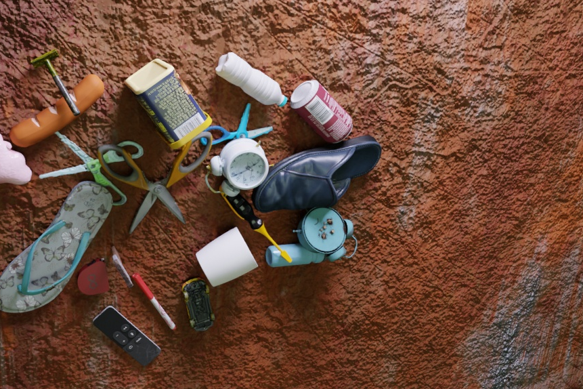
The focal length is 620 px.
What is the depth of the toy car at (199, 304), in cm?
115.3
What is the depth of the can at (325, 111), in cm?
109.9
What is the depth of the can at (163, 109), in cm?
96.2
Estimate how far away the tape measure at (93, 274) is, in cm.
107.1
